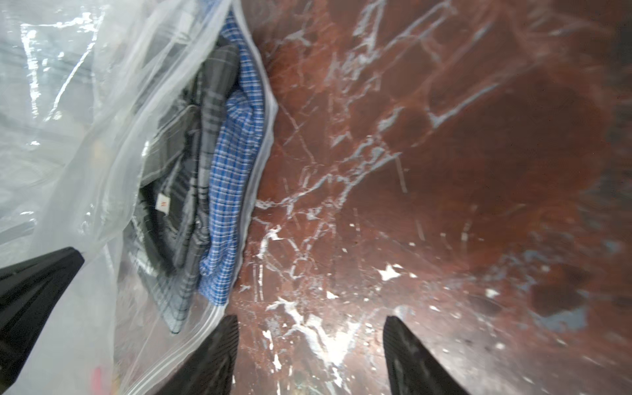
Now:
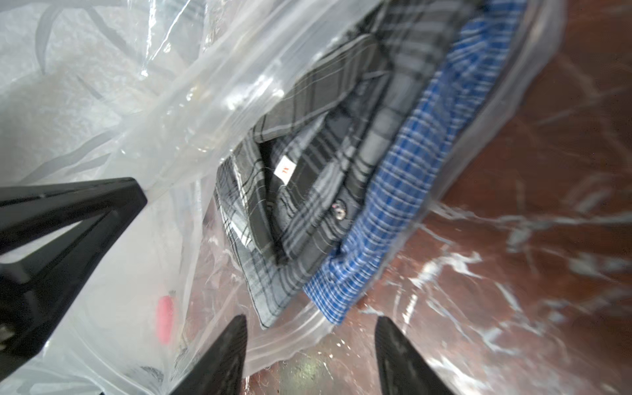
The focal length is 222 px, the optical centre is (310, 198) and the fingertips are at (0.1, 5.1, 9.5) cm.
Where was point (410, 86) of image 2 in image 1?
[208, 137]
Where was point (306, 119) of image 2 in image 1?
[167, 164]
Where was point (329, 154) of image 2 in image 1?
[188, 185]
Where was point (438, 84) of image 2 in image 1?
[224, 134]
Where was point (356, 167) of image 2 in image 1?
[198, 190]
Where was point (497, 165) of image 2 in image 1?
[275, 170]
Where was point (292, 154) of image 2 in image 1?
[166, 191]
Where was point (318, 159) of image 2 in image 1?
[181, 190]
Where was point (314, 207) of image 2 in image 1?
[185, 225]
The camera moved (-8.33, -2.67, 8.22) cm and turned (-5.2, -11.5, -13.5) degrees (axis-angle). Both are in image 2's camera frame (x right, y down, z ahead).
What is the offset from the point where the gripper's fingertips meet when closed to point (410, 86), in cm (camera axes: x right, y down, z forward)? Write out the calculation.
In image 1: (208, 137)
Lens distortion: small
Corrected for the turn = (208, 137) rotated by (5.2, 11.5, 13.5) degrees = (274, 103)
Disparity in x = 274 - 410 = -136 px
Pixels from centre = 274 - 310 = -36 px
Depth = (focal length × move right - pixels from centre × move ahead) / disparity = (222 × (-8.33) - (-36) × 8.22) / (-136) = (-1849.26 - (-295.92)) / (-136) = -1553.34 / (-136) = 11.4 cm
Right of the camera ≈ 5.2 cm
Down from the camera ≈ -5.4 cm
Offset = (right, down, depth) - fingertips = (5.2, -5.4, 11.4) - (0.1, 5.1, 9.5) = (5.1, -10.5, 1.9) cm
Between the fingers? no
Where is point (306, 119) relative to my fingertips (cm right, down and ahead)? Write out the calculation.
In image 1: (167, 164)
Lens distortion: small
Corrected for the turn = (167, 164) rotated by (5.2, 11.5, 13.5) degrees = (234, 122)
Disparity in x = 234 - 306 = -72 px
Pixels from centre = 234 - 310 = -76 px
Depth = (focal length × move right - pixels from centre × move ahead) / disparity = (222 × (-8.33) - (-76) × 8.22) / (-72) = (-1849.26 - (-624.72)) / (-72) = -1224.54 / (-72) = 17.0 cm
Right of the camera ≈ -0.3 cm
Down from the camera ≈ -5.6 cm
Offset = (right, down, depth) - fingertips = (-0.3, -5.6, 17.0) - (0.1, 5.1, 9.5) = (-0.4, -10.7, 7.5) cm
Between the fingers? no
